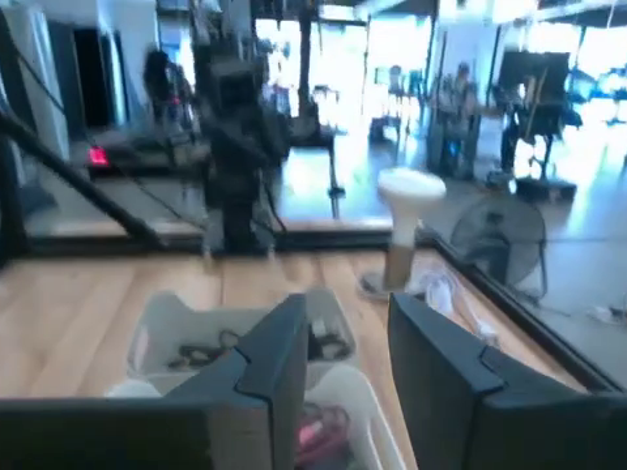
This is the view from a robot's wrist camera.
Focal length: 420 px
distance camera pixel (x=623, y=156)
(Unit: meters)
About 4.84 metres from the camera.
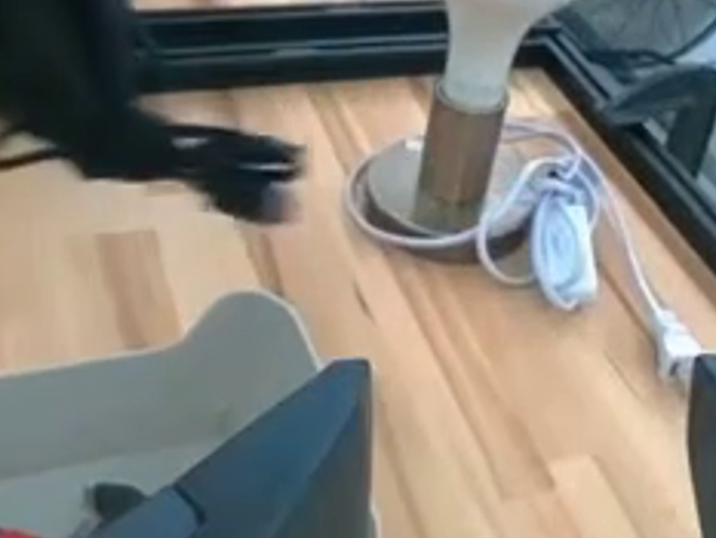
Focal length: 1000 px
distance camera pixel (x=87, y=425)
(Unit: meters)
About 0.40 metres from the camera.
